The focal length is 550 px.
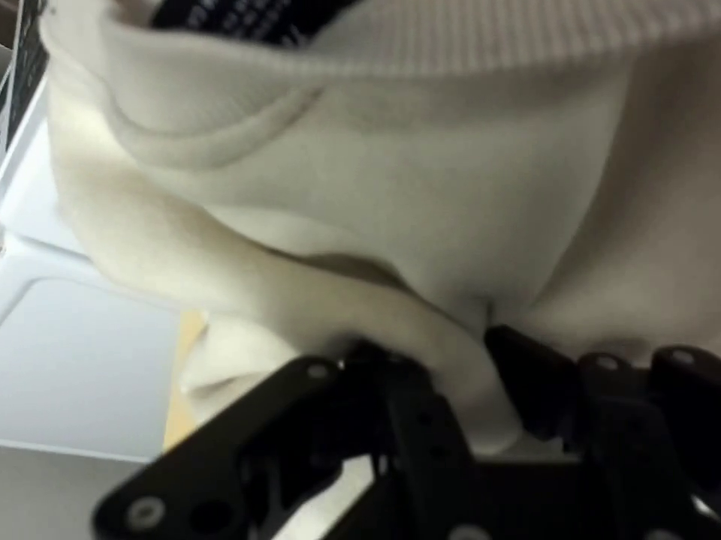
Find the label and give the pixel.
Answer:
(242, 18)

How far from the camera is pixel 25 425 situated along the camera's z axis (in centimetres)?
86.9

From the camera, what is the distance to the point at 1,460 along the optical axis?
100.0cm

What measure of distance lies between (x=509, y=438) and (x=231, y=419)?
0.216 ft

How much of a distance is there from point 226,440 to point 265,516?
16mm

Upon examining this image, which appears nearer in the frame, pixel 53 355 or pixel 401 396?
pixel 401 396

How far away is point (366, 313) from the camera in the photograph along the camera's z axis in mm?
119

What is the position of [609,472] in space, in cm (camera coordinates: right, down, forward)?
(3.6, 3.0, 8.3)

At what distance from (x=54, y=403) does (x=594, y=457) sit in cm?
85.5

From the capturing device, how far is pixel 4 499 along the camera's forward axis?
0.980 meters

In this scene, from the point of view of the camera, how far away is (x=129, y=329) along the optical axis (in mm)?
570

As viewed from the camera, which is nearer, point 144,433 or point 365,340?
point 365,340

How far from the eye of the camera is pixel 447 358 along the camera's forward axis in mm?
120

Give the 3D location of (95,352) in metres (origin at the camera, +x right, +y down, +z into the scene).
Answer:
(-0.308, 0.096, 0.624)

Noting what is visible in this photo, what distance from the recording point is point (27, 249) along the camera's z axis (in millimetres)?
427

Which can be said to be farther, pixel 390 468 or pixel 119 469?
pixel 119 469

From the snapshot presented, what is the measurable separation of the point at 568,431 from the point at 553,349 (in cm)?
4.0

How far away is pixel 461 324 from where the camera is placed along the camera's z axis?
0.423 feet
